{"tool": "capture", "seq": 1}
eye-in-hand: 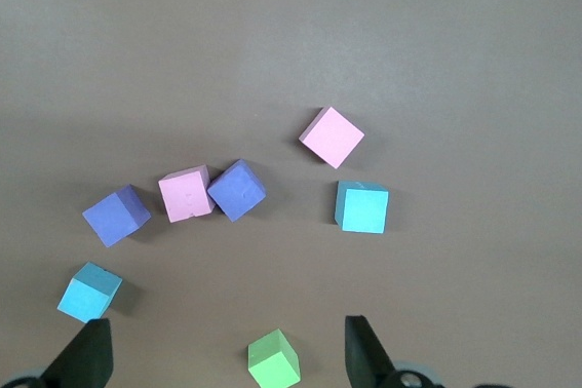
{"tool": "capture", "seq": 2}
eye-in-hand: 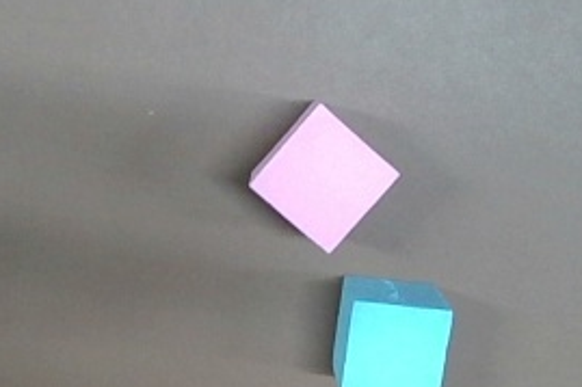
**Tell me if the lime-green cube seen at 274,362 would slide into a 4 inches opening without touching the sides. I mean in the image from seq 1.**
Yes

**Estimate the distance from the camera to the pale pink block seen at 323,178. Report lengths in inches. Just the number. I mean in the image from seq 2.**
18.1

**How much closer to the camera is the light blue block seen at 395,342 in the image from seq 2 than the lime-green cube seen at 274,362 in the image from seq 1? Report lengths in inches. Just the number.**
4.5

